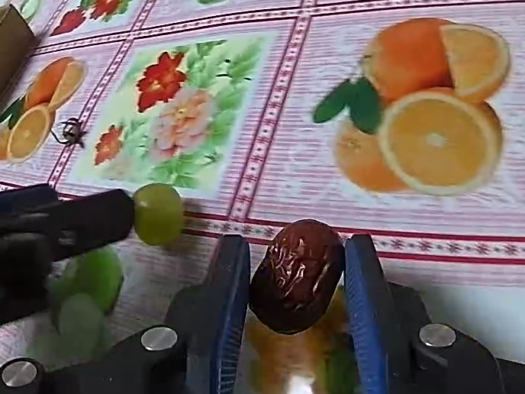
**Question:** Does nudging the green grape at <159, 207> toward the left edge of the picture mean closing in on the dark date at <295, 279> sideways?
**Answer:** no

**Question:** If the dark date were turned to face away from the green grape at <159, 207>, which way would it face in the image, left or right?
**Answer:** right

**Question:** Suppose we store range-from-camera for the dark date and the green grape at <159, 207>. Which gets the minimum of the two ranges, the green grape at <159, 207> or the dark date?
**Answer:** the dark date

